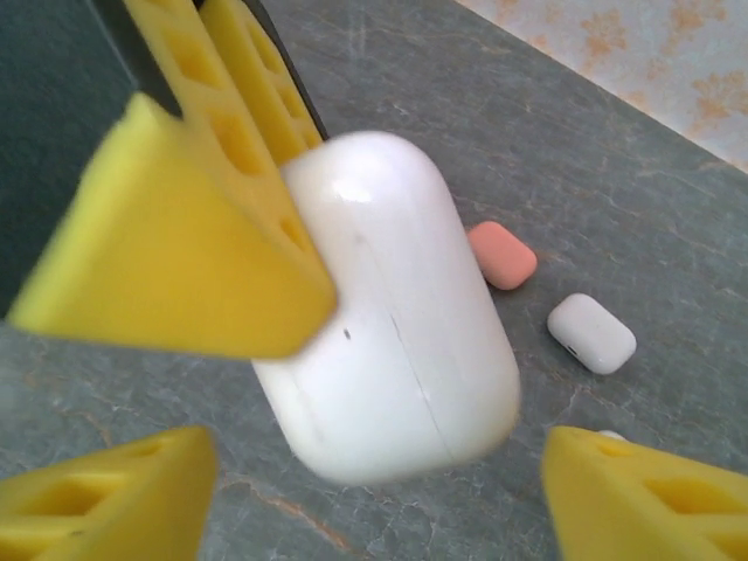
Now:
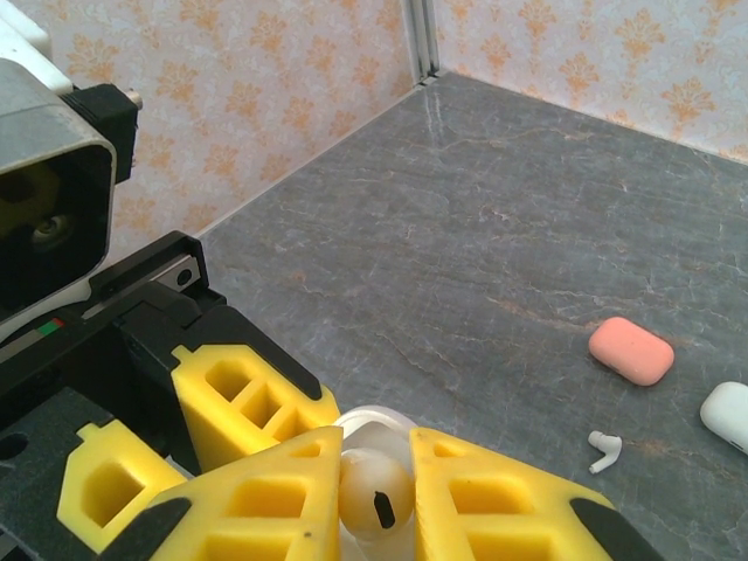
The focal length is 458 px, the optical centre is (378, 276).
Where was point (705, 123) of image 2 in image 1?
[613, 62]
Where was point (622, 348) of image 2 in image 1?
[490, 251]
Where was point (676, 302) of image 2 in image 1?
[550, 219]
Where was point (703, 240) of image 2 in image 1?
[586, 168]
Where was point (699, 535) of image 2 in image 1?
[520, 427]
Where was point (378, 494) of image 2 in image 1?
moved
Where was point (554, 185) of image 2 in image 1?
[461, 91]
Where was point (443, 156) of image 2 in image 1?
[354, 40]
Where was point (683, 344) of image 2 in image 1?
[547, 258]
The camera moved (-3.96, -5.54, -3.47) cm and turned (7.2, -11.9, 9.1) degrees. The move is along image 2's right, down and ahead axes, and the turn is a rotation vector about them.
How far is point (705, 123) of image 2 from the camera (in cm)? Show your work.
Match in image 1: (613, 62)
Lens distortion: small
Corrected for the turn = (613, 62) rotated by (-7.2, 11.9, -9.1) degrees = (693, 62)
Disparity in y = 62 - 123 = -61 px
Pixels from centre = 62 - 276 = -214 px
Depth = (focal length × move down - pixels from centre × move ahead) / disparity = (458 × (-5.54) - (-214) × (-3.47)) / (-61) = (-2537.32 - 742.58) / (-61) = -3279.9 / (-61) = 53.8 cm
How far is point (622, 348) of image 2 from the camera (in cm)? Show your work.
Match in image 1: (490, 251)
Lens distortion: small
Corrected for the turn = (490, 251) rotated by (-7.2, 11.9, -9.1) degrees = (596, 282)
Disparity in y = 282 - 348 = -66 px
Pixels from centre = 282 - 276 = 6 px
Depth = (focal length × move down - pixels from centre × move ahead) / disparity = (458 × (-5.54) - 6 × (-3.47)) / (-66) = (-2537.32 - (-20.82)) / (-66) = -2516.5 / (-66) = 38.1 cm
